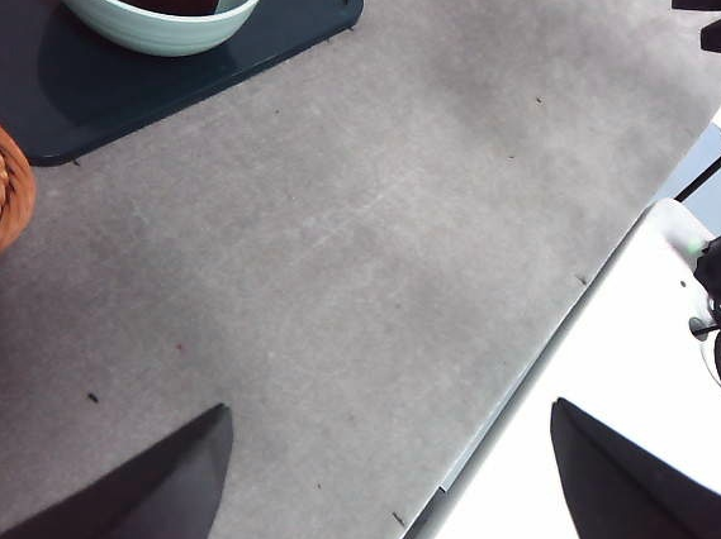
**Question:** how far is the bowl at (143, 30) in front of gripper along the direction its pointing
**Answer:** 21.0cm

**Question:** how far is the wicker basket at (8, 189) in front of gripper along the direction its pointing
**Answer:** 11.2cm

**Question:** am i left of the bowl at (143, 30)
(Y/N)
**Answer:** N

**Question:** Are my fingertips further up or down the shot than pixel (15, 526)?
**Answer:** up

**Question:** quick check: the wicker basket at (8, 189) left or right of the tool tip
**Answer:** left

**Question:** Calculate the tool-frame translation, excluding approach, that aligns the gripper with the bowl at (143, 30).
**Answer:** left: 12.6cm, up: 8.6cm

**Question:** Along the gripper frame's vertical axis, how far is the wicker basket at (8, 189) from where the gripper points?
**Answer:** up: 2.6cm

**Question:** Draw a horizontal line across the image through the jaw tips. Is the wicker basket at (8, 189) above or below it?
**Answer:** above

